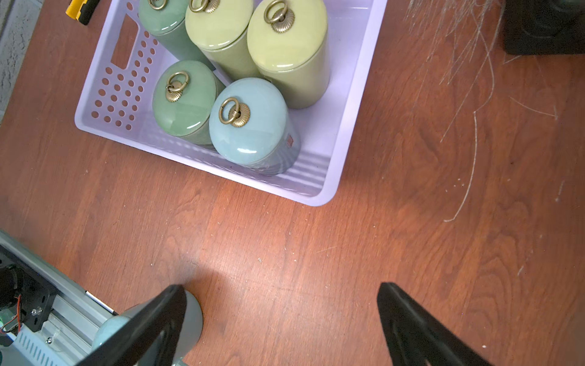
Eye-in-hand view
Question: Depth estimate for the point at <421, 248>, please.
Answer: About 21.4 cm from the camera.

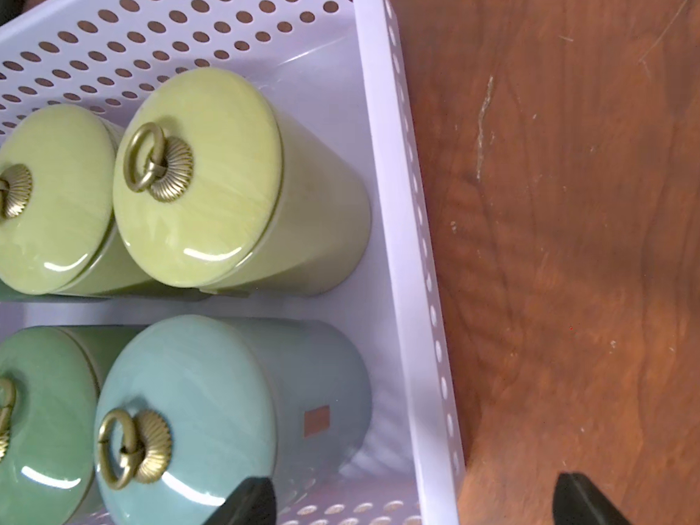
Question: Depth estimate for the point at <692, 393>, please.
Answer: About 14.5 cm from the camera.

